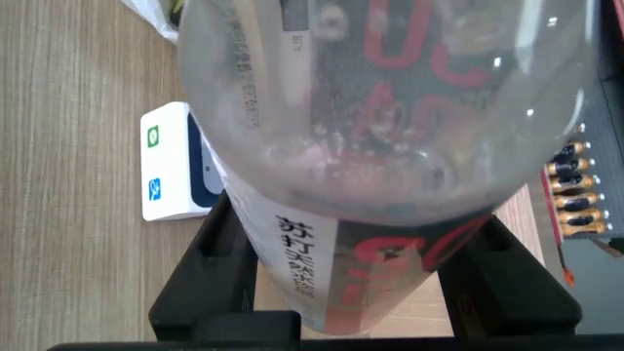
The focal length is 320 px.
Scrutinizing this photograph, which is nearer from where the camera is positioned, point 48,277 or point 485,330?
point 485,330

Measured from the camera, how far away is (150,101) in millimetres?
286

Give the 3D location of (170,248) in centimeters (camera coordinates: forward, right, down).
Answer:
(27.8, -12.4, 6.5)

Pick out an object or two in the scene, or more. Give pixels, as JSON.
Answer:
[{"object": "bottle", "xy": [379, 146]}]

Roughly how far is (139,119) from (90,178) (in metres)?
0.07

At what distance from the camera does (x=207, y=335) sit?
63 millimetres

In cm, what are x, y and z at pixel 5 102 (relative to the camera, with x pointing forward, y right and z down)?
(20.8, -20.2, -4.7)

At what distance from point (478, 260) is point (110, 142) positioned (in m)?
0.27

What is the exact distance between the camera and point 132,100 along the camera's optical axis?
273 mm

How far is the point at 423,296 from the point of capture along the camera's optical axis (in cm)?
43.1

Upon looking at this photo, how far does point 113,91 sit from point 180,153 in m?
0.09

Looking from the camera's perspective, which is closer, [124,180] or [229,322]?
[229,322]

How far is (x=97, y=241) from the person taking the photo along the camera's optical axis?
235mm

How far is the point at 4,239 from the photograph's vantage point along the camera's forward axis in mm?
197

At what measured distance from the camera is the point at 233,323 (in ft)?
0.21

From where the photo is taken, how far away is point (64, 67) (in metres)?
0.24

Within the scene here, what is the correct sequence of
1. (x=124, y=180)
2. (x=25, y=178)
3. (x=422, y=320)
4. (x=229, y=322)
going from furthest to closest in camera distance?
(x=422, y=320) → (x=124, y=180) → (x=25, y=178) → (x=229, y=322)

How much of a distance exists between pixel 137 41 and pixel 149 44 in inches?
0.43
